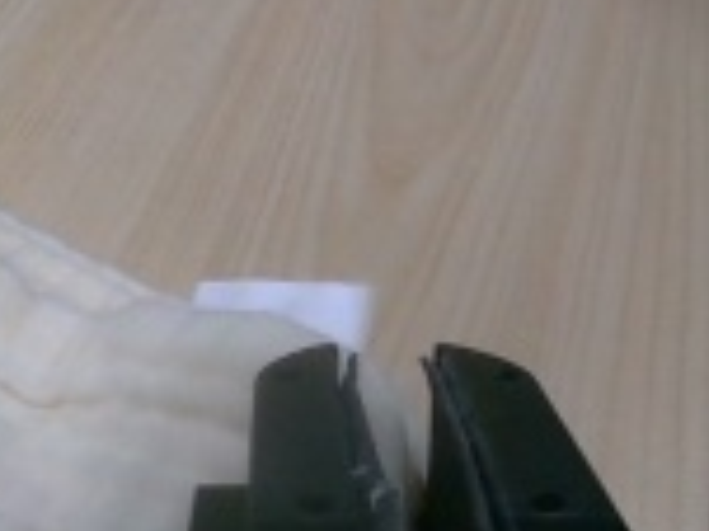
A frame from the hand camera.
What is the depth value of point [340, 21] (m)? 0.210
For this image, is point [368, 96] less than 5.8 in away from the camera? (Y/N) N
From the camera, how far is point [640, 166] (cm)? 22.1
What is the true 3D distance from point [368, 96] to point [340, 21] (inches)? 0.8
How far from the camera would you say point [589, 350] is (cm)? 18.6
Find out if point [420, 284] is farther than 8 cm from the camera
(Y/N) Y
